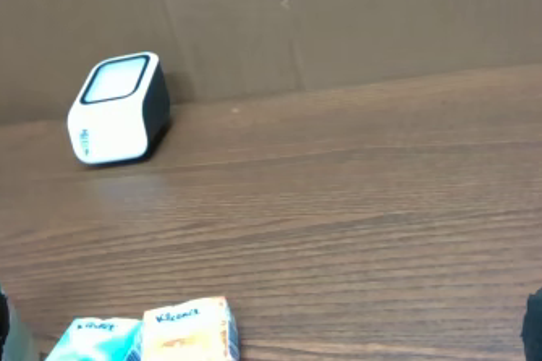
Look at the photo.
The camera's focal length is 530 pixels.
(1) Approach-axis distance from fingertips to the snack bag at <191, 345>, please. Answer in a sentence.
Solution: Along the tool axis, the snack bag at <191, 345> sits beyond the tool tip by 14.2 cm.
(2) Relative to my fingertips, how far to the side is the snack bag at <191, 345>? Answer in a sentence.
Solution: Lining my fingers up with the snack bag at <191, 345> takes a sideways move of 4.8 cm left.
